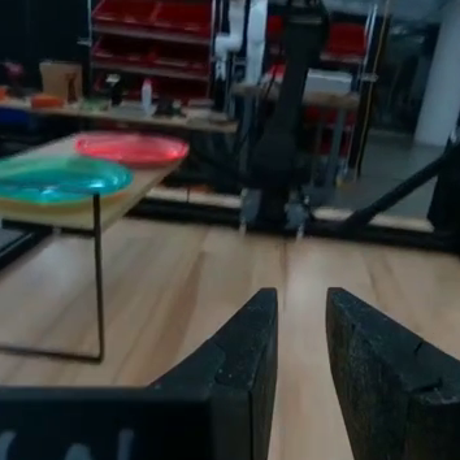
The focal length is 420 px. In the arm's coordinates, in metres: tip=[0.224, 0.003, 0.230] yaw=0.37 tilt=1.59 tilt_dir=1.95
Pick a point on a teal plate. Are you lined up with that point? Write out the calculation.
Teal plate: pixel (21, 186)
Going straight down, the gripper lands: below the image
Gap right in the image ≈ -0.241 m
Gap up in the image ≈ 0.286 m
Image right, in the arm's axes = (cos(yaw), sin(yaw)) = (cos(0.37), sin(0.37)) = (0.932, 0.362)
Image up, in the arm's axes = (-sin(yaw), cos(yaw)) = (-0.362, 0.932)
Move = gap right · image right + gap up · image up = -0.241 · (0.932, 0.362) + 0.286 · (-0.362, 0.932) = (-0.328, 0.179) m
Target = tip + move = (0.224, 0.003) + (-0.328, 0.179) = (-0.104, 0.182) m
Length of the move = √((-0.328)² + 0.179²) = 0.374 m
Lined up (within 0.02 m)? 0.374 ≥ 0.02, so no
